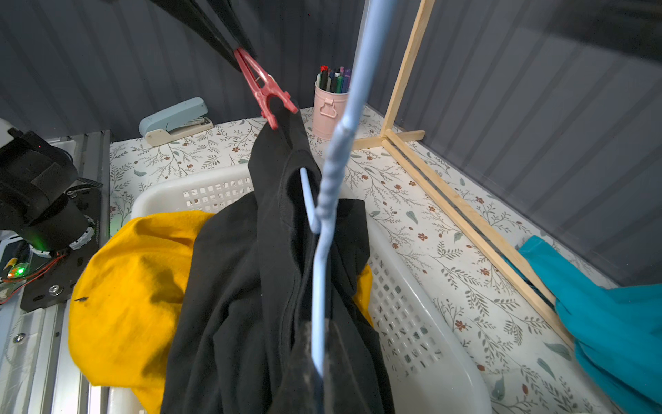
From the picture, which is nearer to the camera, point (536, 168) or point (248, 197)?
point (248, 197)

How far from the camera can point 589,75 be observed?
0.380m

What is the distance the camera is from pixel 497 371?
0.292 metres

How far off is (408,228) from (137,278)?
0.397 m

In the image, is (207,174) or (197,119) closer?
(207,174)

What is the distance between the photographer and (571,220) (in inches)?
17.75

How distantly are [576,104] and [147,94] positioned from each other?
0.860m

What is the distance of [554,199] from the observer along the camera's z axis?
1.524ft

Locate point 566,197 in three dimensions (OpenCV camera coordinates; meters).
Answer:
(0.477, -0.010, 0.448)

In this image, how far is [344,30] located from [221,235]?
0.681m

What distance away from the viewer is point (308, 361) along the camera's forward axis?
7.1cm

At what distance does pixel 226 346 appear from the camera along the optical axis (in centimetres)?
16.1

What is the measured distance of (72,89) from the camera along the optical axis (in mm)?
470

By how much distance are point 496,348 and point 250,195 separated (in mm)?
373

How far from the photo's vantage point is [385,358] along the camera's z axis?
273 millimetres

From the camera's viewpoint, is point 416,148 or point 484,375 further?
point 416,148

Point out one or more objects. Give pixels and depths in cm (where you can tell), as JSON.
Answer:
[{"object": "light blue hanger", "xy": [318, 279]}, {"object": "pale blue stapler", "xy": [176, 120], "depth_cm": 52.1}, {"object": "white basket", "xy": [411, 323], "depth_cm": 23.9}]

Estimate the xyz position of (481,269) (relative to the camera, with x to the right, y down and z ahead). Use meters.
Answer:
(0.271, 0.104, 0.390)
